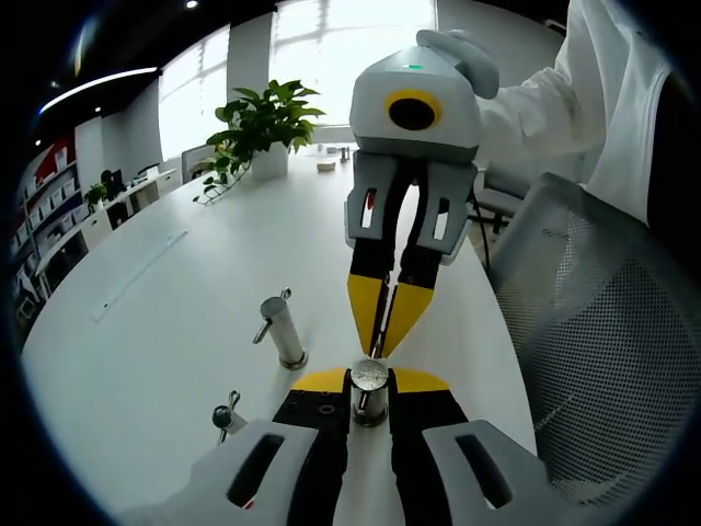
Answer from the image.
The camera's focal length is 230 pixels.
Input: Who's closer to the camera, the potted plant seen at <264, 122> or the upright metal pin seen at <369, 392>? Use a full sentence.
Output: Checking the potted plant seen at <264, 122> against the upright metal pin seen at <369, 392>, the one with less depth is the upright metal pin.
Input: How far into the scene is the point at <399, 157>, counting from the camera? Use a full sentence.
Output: From where the picture was taken, the point at <399, 157> is about 5.4 in away.
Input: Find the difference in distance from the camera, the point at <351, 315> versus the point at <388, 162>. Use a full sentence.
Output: How much farther the point at <351, 315> is than the point at <388, 162> from the camera: 3.6 in.
